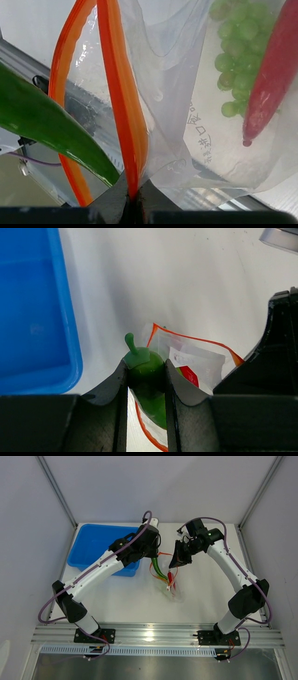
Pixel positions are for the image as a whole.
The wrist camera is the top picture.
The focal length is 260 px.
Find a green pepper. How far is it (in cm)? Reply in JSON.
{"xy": [26, 108], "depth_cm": 13.4}
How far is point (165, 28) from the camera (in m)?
0.352
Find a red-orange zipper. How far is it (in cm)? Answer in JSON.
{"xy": [122, 95], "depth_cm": 10.7}
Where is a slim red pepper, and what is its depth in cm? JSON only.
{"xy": [282, 49], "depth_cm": 24.4}
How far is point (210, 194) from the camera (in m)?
0.445
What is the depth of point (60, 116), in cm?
14.7
